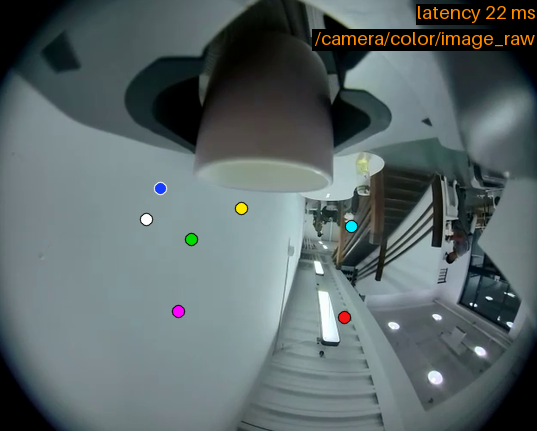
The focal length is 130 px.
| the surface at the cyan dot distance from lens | 123.4 inches |
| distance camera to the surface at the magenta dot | 5.3 inches |
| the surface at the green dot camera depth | 6.5 inches |
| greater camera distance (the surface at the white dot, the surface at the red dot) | the surface at the red dot |
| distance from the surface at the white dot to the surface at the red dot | 107.2 inches |
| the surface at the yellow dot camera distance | 11.9 inches |
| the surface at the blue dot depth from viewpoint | 4.6 inches |
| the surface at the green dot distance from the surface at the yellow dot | 6.1 inches |
